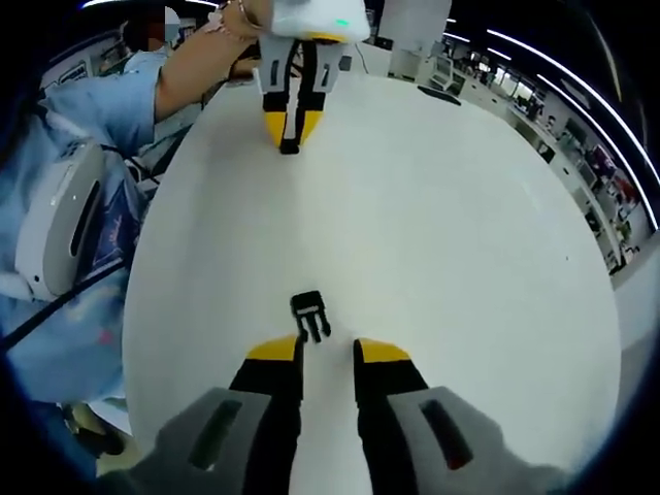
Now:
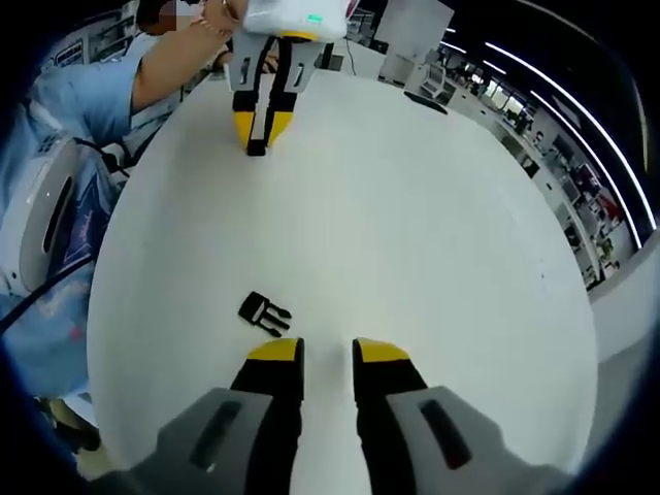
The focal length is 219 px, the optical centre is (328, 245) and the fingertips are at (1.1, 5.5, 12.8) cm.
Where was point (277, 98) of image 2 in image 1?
[306, 98]
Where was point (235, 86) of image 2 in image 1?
[266, 87]
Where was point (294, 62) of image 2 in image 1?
[320, 63]
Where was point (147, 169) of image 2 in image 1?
[180, 173]
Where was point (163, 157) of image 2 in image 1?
[195, 160]
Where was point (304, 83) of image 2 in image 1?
[331, 82]
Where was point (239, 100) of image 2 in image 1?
[270, 101]
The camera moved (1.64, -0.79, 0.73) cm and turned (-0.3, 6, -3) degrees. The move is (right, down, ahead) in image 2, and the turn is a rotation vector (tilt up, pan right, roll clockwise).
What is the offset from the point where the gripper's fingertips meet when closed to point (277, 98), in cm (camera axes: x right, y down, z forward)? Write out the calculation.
Same point in image 1: (306, 98)
Lens distortion: too large to triangulate
Estimated depth ≈ 17.9 cm
Right of the camera ≈ -5.1 cm
Down from the camera ≈ -14.7 cm
Offset = (right, down, depth) - fingertips = (-5.1, -14.7, 17.9) - (1.1, 5.5, 12.8) = (-6.2, -20.2, 5.1) cm
Between the fingers? no
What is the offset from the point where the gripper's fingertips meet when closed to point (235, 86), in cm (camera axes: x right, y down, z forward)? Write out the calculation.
Same point in image 1: (266, 87)
Lens distortion: too large to triangulate
Estimated depth ≈ 14.6 cm
Right of the camera ≈ -8.5 cm
Down from the camera ≈ -14.5 cm
Offset = (right, down, depth) - fingertips = (-8.5, -14.5, 14.6) - (1.1, 5.5, 12.8) = (-9.6, -20.0, 1.8) cm
Between the fingers? no
